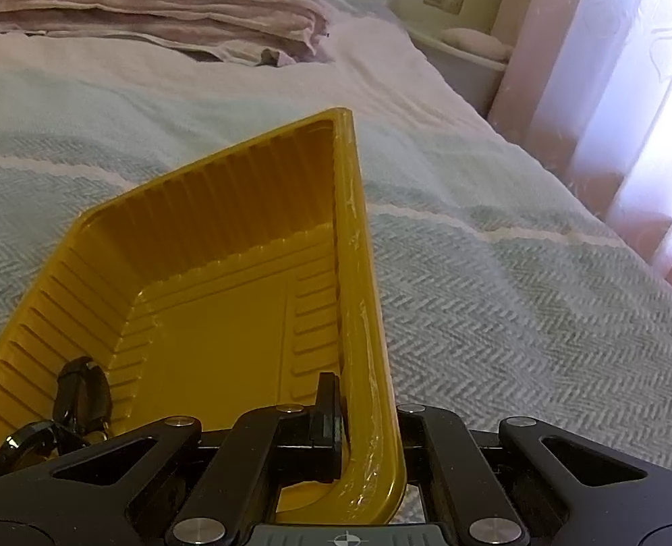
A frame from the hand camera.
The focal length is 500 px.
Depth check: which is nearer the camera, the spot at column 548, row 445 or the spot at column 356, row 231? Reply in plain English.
It looks like the spot at column 548, row 445 is nearer.

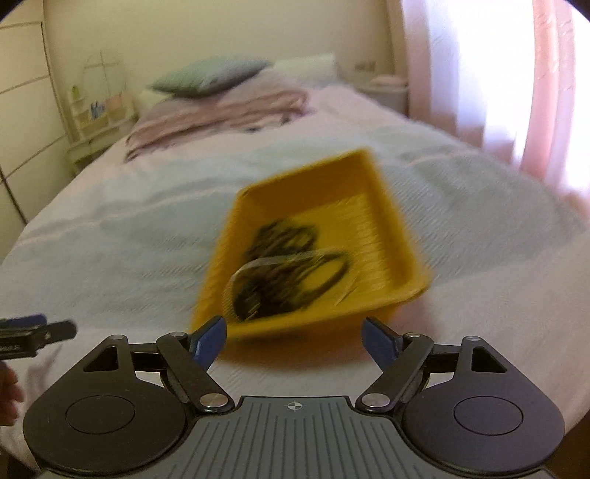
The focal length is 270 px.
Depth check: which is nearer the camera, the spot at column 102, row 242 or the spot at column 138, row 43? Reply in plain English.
It looks like the spot at column 102, row 242 is nearer.

